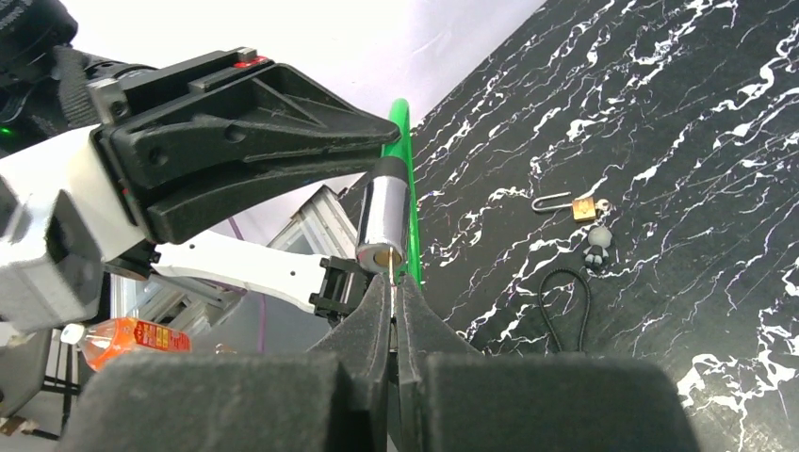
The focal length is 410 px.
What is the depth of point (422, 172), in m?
0.71
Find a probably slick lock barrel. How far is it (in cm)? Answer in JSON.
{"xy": [386, 197], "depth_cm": 17.2}
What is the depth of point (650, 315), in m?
0.44
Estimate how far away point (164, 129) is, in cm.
16.4
